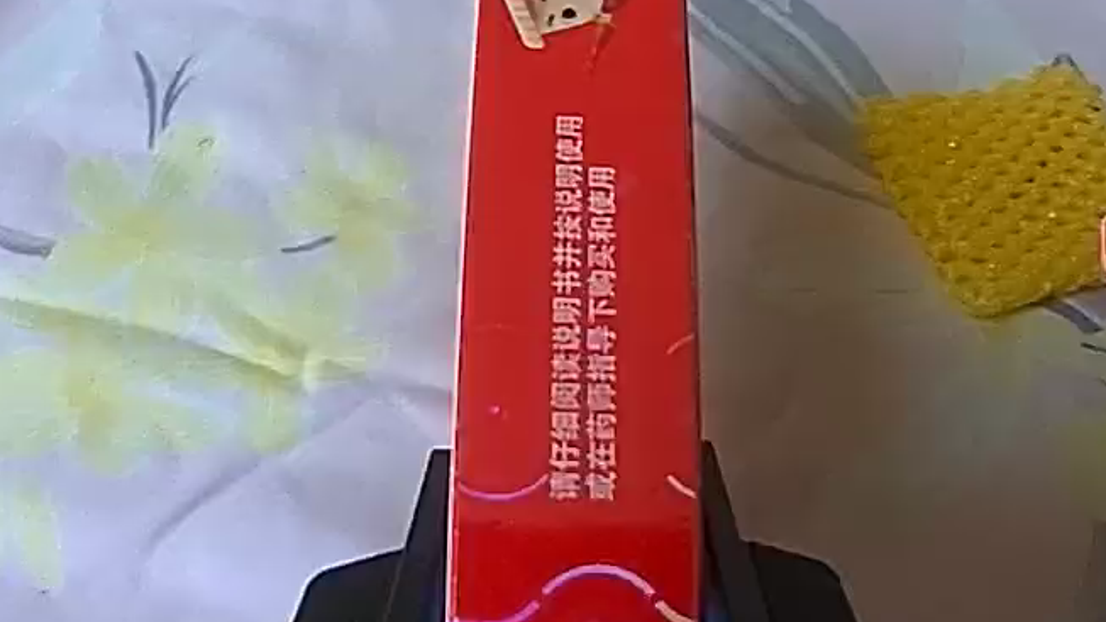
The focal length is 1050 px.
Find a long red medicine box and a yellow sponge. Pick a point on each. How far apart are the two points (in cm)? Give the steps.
Long red medicine box: pixel (578, 539), depth: about 9.2 cm
Yellow sponge: pixel (1028, 195), depth: about 21.3 cm
Gap in the image plane: about 10.4 cm
Depth gap = 21.3 - 9.2 = 12.1 cm
Straight-line distance = sqrt(gap in the image plane^2 + depth gap^2) = sqrt(10.4^2 + 12.1^2) = 16.0 cm
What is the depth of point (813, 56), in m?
0.243
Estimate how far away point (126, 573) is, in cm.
13.7
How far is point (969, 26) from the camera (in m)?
0.268
